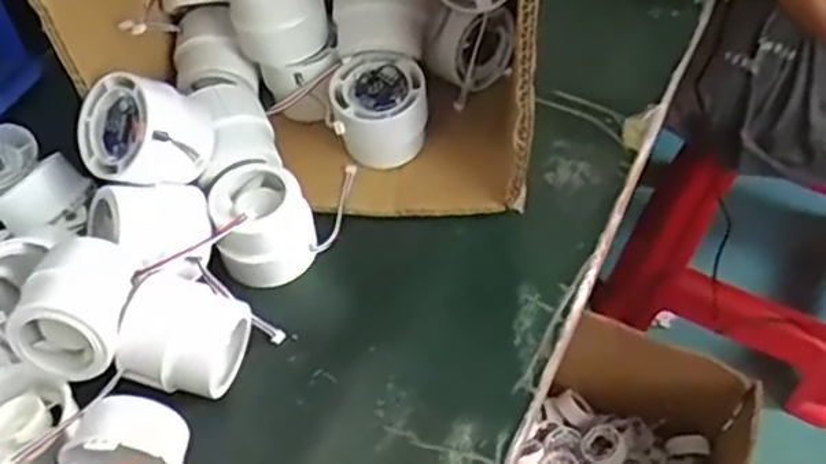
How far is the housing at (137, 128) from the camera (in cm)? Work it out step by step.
Edges: (76, 131), (215, 132)
True span ~ 7.4 cm
Span in the image = sqrt((215 - 76)**2 + (132 - 131)**2) = 139 px
Focal length ~ 800 px
Distance from the camera = focal length * true span / span in the image = 800 * 7.4 / 139 = 42.6 cm
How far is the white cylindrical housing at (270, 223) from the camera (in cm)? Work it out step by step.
Edges: (261, 162), (261, 288)
True span ~ 7.0 cm
Span in the image = 288 - 162 = 126 px
Distance from the camera = focal length * true span / span in the image = 800 * 7.0 / 126 = 44.4 cm
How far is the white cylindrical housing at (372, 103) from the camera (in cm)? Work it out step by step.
Edges: (378, 51), (378, 169)
True span ~ 6.9 cm
Span in the image = 169 - 51 = 118 px
Distance from the camera = focal length * true span / span in the image = 800 * 6.9 / 118 = 46.8 cm
